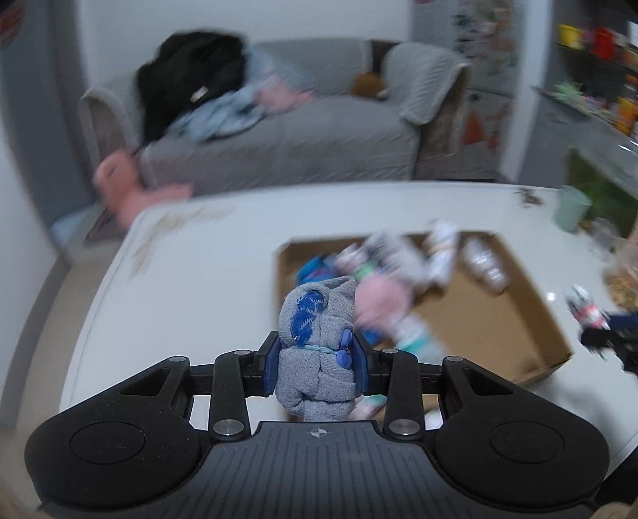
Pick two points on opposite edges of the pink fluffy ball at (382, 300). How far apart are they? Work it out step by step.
Actual size ≈ 6.0 cm
Edge pixels: (376, 330), (387, 277)
Apparent size = √((387 − 376)² + (330 − 277)²) = 54 px
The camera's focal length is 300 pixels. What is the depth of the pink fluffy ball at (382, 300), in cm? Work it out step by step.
Distance = focal length × actual size ÷ apparent size = 300 × 6.0 ÷ 54 = 33.3 cm
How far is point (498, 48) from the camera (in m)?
0.960
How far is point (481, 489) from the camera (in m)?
0.038
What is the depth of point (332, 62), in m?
1.302
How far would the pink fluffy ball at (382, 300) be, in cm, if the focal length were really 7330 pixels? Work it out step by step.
Distance = focal length × actual size ÷ apparent size = 7330 × 6.0 ÷ 54 = 814.4 cm
